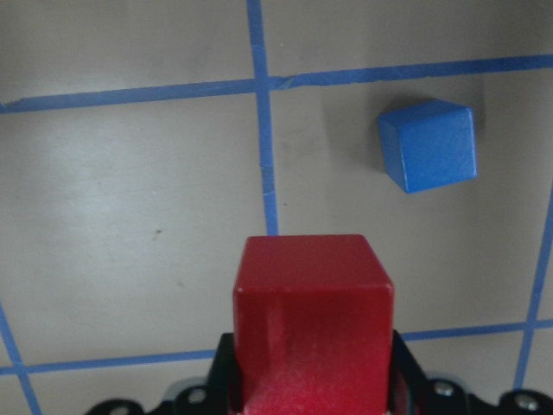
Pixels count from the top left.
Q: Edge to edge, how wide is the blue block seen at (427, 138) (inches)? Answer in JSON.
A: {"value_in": 2.4}
